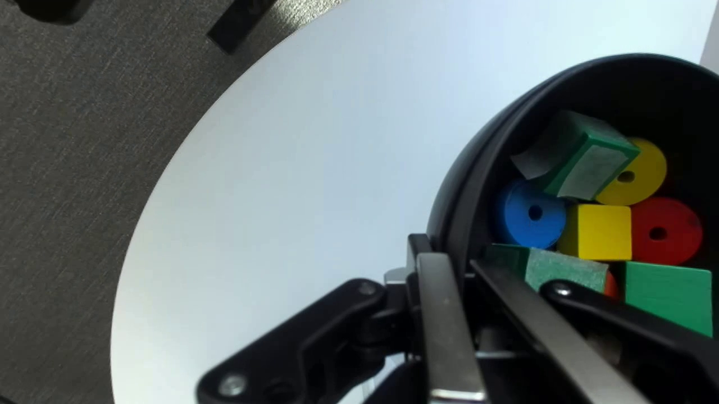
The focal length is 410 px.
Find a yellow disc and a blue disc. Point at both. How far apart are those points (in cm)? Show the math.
Yellow disc: at (632, 187), depth ≈ 18.6 cm
Blue disc: at (530, 211), depth ≈ 19.0 cm
Offset in the image plane ≈ 4.6 cm
Depth offset = 19.0 - 18.6 = 0.4 cm
Straight-line distance = √(offset in the image plane² + depth offset²) = √(4.6² + 0.4²) = 4.6 cm
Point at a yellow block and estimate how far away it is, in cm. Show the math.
Pixel: (595, 239)
Opposite edges: (594, 205), (594, 259)
Size in pixels = 259 - 205 = 54 px
Real size ≈ 2.4 cm
Distance = focal length × real size / size in pixels = 410 × 2.4 / 54 = 18.2 cm
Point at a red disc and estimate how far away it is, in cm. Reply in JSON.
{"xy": [667, 233], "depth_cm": 18.9}
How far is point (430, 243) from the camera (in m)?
0.160
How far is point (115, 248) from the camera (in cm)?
119.6
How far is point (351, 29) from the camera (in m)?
0.387
